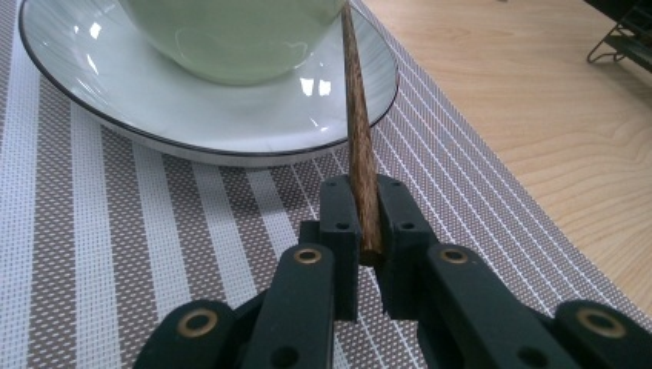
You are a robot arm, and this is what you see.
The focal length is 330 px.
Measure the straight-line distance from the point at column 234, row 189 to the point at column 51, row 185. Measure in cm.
6.9

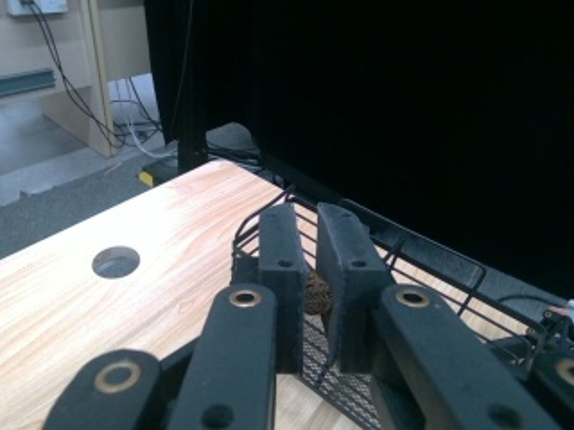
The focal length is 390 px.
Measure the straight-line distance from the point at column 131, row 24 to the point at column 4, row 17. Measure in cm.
43.8

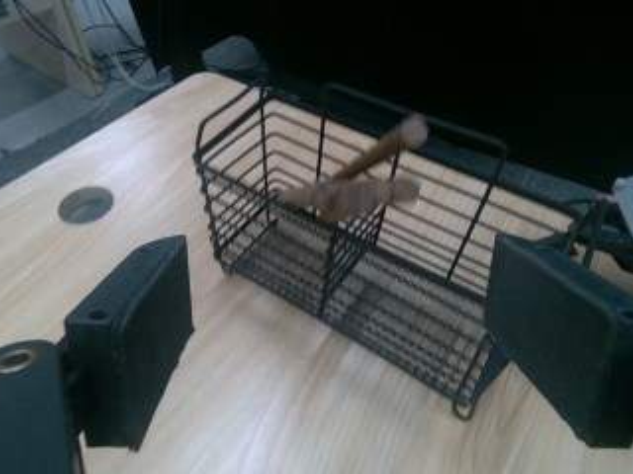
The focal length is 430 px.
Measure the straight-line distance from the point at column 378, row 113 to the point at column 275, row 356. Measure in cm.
113.0

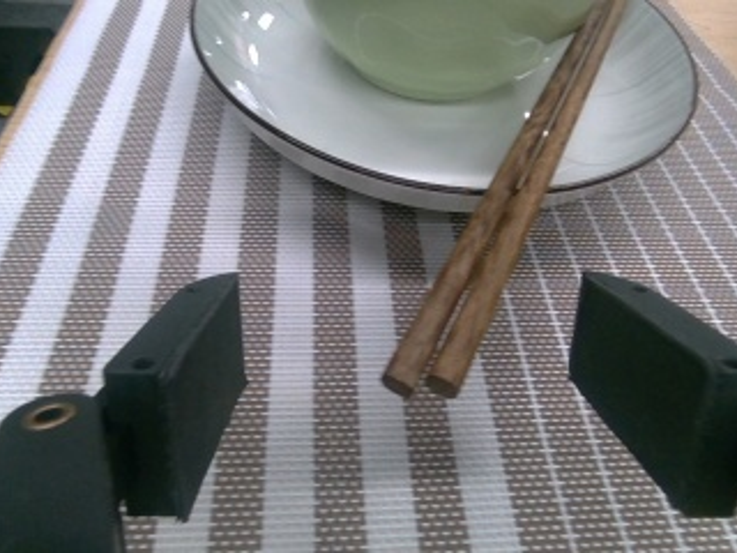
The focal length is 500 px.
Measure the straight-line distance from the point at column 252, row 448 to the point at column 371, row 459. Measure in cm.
2.9

